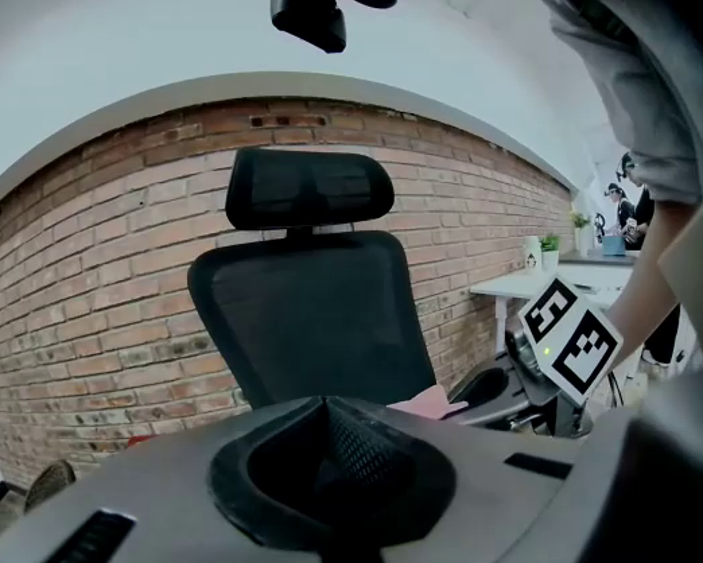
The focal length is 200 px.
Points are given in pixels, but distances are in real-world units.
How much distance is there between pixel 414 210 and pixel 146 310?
93.8 cm

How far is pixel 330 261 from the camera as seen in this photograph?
48.5 cm

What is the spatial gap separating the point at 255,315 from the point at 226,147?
0.506 meters

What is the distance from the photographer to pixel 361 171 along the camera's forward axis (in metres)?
0.448

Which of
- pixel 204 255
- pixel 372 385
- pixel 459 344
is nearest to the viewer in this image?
pixel 204 255

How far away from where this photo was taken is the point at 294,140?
0.552m

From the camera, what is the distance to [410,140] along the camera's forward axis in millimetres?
751

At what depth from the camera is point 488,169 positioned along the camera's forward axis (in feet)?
3.381

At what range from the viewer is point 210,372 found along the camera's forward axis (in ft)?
1.483

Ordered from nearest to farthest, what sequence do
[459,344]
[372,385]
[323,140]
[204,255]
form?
[204,255] → [372,385] → [323,140] → [459,344]

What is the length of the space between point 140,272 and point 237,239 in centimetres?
29.6

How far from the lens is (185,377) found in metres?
0.419

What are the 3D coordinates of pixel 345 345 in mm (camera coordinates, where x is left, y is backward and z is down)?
(12, -450, 146)

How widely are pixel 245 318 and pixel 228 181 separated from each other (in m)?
0.405

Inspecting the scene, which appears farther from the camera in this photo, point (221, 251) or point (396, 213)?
point (396, 213)

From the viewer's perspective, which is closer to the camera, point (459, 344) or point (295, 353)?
point (295, 353)

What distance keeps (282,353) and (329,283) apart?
7.53 inches

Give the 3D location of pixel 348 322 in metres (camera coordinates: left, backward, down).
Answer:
(0.007, -0.471, 0.097)

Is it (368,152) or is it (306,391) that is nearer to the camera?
(306,391)

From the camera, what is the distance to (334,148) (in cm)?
60.8

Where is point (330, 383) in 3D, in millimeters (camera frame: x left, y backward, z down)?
(41, -405, 220)

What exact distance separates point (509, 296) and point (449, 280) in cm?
29.5

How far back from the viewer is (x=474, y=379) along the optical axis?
0.216m
